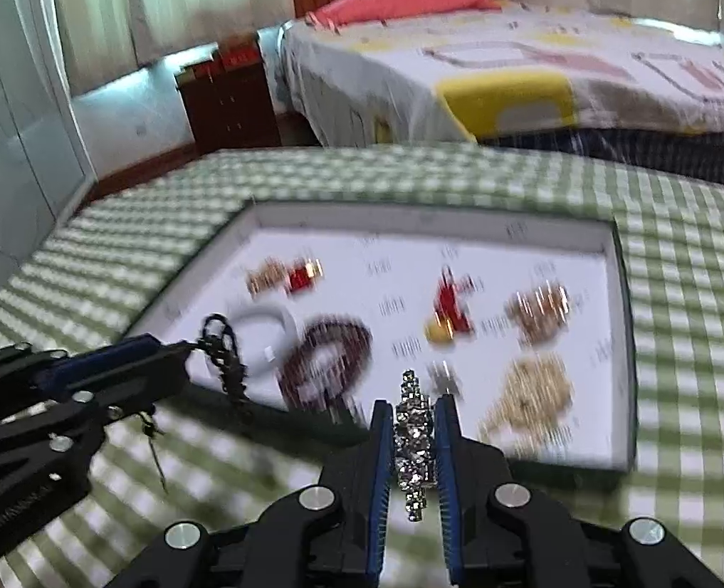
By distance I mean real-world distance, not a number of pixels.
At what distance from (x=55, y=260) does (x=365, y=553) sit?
632 mm

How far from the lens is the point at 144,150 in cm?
234.8

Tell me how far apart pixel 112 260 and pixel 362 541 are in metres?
0.50

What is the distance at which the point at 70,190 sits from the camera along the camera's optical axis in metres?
2.02

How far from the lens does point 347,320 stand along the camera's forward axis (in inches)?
11.50

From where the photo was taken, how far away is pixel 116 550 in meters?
0.19

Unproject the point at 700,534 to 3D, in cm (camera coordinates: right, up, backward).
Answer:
(16.2, -11.8, -14.0)

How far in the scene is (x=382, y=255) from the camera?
0.36 meters

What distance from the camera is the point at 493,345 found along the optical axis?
264 mm

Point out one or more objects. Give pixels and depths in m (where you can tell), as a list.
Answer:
- black bead pendant (223, 355): 0.192 m
- dark bead bracelet (327, 362)
- white-lined tray (622, 316): 0.228 m
- rhinestone bracelet (413, 444)

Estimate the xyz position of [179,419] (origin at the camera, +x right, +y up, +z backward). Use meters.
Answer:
(-0.123, -0.081, -0.264)

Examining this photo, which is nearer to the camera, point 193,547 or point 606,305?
point 193,547

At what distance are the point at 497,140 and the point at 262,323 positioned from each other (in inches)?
17.38

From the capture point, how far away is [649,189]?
0.42 metres

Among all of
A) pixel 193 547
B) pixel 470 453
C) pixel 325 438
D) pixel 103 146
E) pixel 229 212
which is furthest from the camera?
pixel 103 146

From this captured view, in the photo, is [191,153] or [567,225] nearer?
[567,225]

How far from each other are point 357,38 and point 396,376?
4.292 ft

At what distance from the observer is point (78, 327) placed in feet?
1.22
